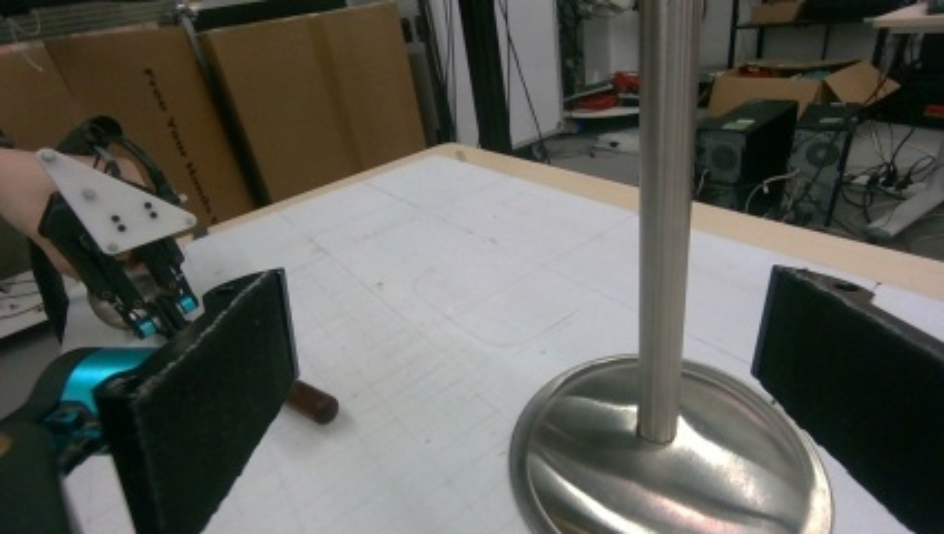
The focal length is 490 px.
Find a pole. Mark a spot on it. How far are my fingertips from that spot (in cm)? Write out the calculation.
Where the fingertips would meet: pixel (509, 294), depth ~ 11.2 cm
Pole: pixel (669, 201), depth ~ 17.6 cm
Forward = object depth - fingertip depth = 17.6 - 11.2 = 6.4 cm
Right of the fingertips ~ 6.3 cm
Down from the fingertips ~ -3.0 cm
Distance = sqrt(forward**2 + right**2 + down**2) = sqrt(6.4**2 + 6.3**2 + (-3.0)**2) = 9.5 cm
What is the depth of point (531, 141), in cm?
285.0
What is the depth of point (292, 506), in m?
0.252
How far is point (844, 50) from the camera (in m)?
2.747
